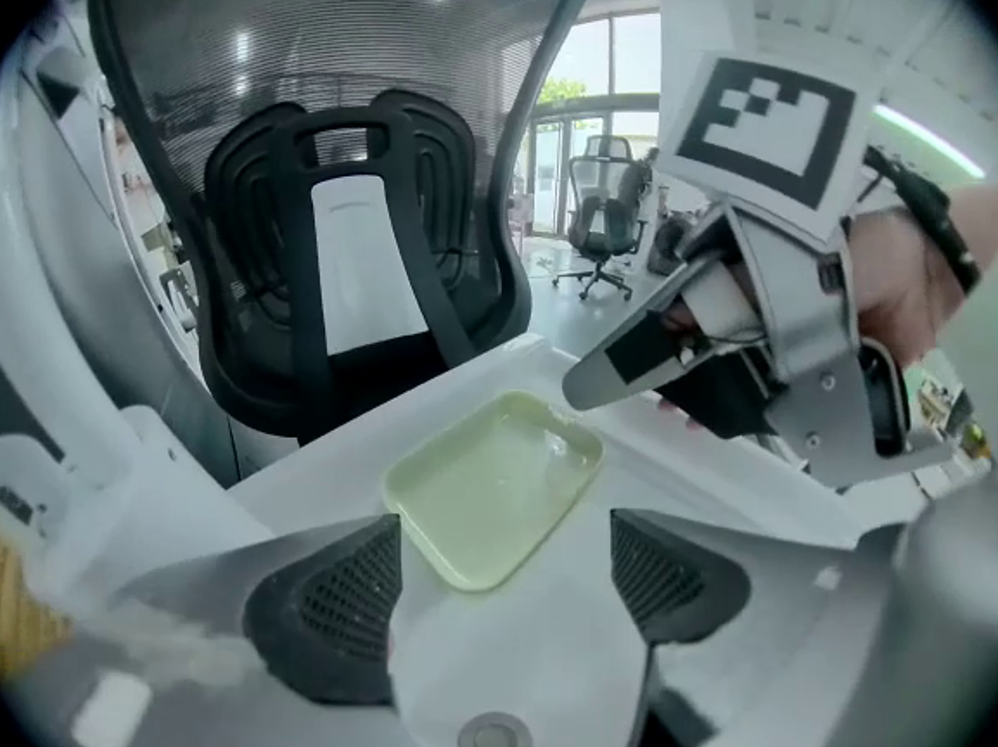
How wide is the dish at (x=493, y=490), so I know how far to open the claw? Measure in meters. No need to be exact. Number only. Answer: 0.08
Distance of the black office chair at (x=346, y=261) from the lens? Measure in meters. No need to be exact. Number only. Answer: 0.20
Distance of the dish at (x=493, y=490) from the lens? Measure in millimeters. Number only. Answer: 137
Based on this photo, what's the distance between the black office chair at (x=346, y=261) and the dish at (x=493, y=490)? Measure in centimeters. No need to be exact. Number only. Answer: 22
